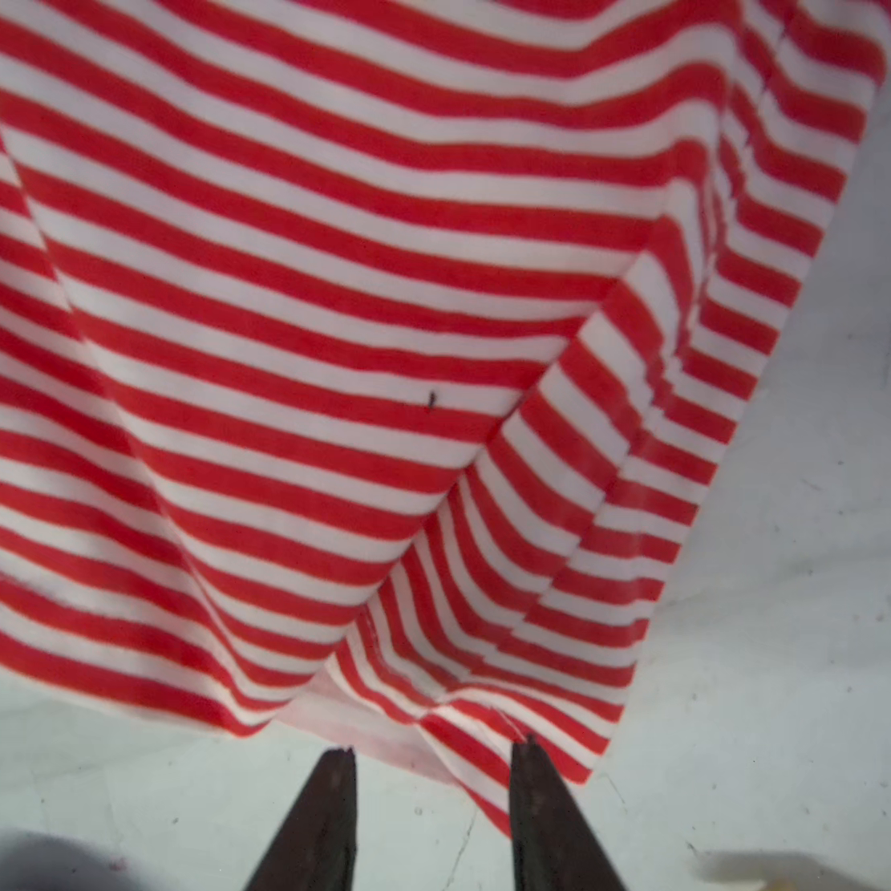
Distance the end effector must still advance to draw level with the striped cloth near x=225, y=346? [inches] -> 1.7 inches
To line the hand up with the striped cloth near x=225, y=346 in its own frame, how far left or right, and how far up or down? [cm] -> 4.1 centimeters to the left / 6.1 centimeters up
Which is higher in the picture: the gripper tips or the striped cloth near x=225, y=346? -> the striped cloth near x=225, y=346
